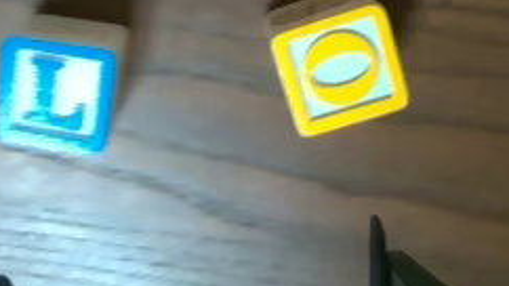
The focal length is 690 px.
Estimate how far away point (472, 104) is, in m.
0.208
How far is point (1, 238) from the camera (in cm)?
22.8
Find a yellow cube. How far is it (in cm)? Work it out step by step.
Position in the image: (335, 49)
Opposite edges: (280, 79), (394, 41)
Apparent size = √((394 − 280)² + (79 − 41)²) = 120 px
True size ≈ 3.0 cm
Depth = focal length × true size / apparent size = 690 × 3.0 / 120 = 17.2 cm
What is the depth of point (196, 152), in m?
0.216
